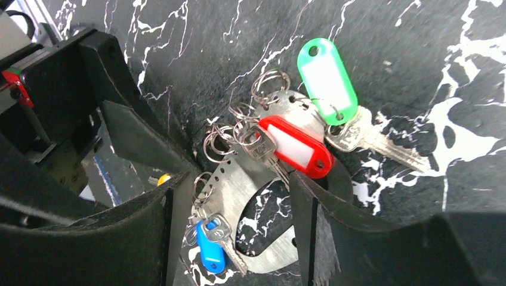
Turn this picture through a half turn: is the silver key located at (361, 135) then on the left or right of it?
left
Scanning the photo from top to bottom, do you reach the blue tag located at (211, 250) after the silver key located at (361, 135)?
yes
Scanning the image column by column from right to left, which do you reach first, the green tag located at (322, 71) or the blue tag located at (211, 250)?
the green tag
